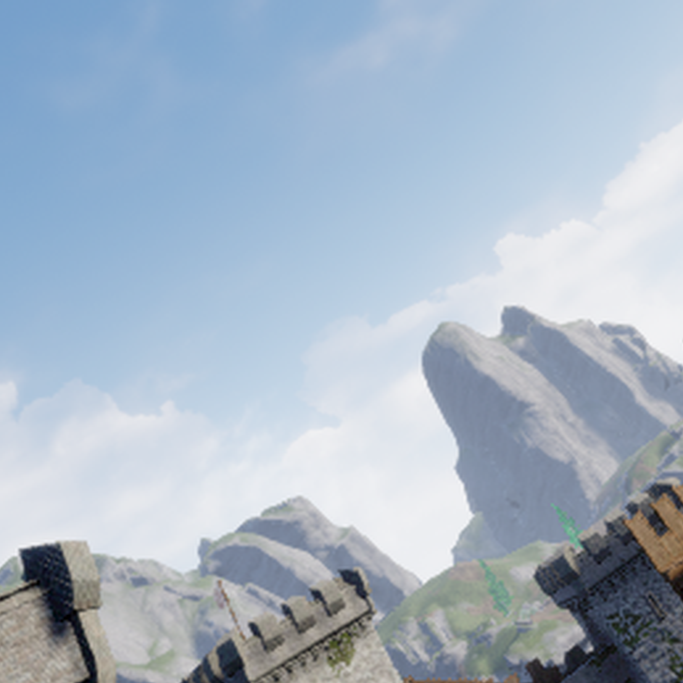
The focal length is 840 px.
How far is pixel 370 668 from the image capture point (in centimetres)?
6291

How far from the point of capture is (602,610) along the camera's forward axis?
6817cm

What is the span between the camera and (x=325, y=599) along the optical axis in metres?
62.9

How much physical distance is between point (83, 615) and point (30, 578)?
181 cm

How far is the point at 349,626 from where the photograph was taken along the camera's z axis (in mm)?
63377

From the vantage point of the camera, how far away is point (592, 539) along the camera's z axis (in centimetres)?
6862

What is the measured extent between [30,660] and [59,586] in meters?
1.77

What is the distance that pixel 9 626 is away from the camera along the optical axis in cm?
2423

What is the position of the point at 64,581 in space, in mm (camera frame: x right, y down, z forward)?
(-7485, 5996, 24868)

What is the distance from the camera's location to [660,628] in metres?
67.5

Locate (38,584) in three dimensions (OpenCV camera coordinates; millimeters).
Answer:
(-8259, 6112, 25070)

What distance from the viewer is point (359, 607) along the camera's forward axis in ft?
211

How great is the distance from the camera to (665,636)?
67364 mm

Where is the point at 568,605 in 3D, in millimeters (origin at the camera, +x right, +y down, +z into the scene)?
(18276, 19769, 75017)
